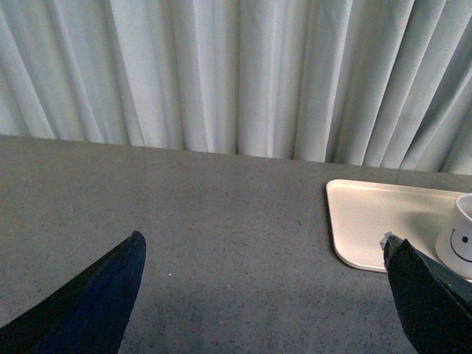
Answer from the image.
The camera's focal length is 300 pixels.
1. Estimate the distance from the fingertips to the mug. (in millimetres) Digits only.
413
